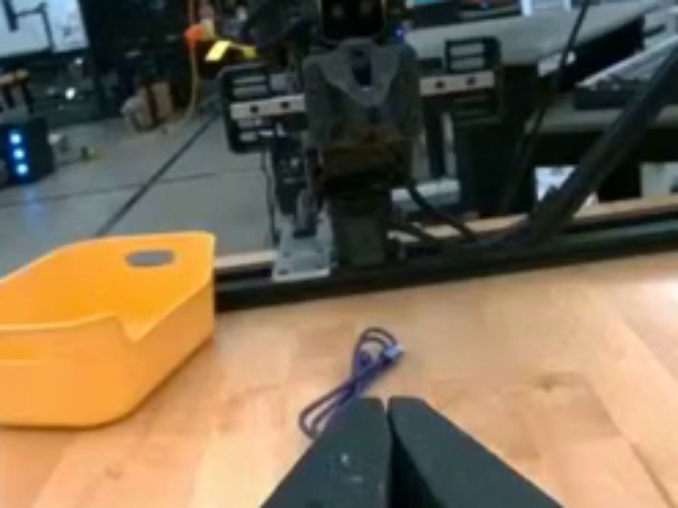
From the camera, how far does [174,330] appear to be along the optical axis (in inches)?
24.62

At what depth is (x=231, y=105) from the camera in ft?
1.920

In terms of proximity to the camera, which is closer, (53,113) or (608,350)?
(608,350)

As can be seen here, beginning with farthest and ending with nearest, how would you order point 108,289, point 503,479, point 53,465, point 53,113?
point 53,113 → point 108,289 → point 53,465 → point 503,479

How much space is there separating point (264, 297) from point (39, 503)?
30.6 centimetres

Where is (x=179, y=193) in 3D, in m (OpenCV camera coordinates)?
(-0.903, -0.337, 5.003)

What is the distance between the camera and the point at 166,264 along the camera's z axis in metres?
0.720

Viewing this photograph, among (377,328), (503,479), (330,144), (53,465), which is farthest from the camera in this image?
(377,328)

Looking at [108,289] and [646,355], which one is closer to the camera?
[646,355]

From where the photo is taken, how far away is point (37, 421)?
569 mm

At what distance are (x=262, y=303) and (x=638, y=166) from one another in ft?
1.510

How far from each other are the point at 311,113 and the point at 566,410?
24.1cm

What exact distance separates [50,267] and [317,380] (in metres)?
0.252

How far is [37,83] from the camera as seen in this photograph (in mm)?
5607

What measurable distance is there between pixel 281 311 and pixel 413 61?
255 millimetres

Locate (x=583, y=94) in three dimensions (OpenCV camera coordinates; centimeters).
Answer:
(27.5, -17.9, 102.7)

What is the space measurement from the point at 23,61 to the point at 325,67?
539.4 centimetres

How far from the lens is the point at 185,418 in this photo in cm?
56.3

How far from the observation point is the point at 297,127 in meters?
0.606

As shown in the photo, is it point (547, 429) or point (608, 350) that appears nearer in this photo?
point (547, 429)

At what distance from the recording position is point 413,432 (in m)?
0.092

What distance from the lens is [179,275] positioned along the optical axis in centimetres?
71.2

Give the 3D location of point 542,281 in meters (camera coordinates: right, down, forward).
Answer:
(0.160, 0.022, 0.711)
